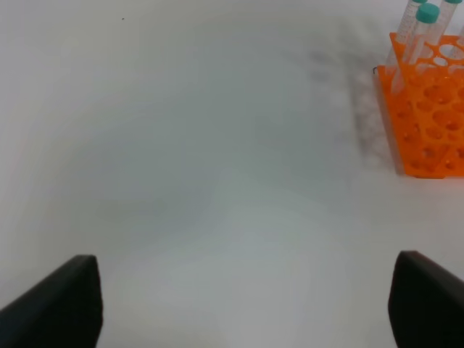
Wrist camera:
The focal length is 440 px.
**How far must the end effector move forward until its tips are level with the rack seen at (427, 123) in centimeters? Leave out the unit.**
34.0

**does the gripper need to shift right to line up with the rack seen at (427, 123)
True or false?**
true

